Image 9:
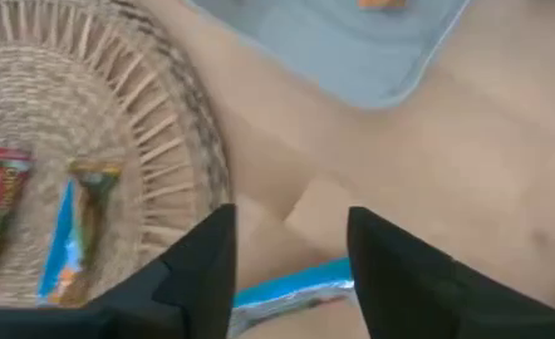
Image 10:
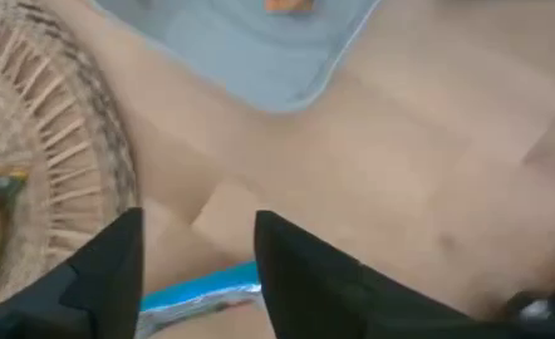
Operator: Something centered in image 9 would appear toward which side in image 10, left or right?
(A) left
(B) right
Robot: A
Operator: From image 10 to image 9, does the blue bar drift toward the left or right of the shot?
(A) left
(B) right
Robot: B
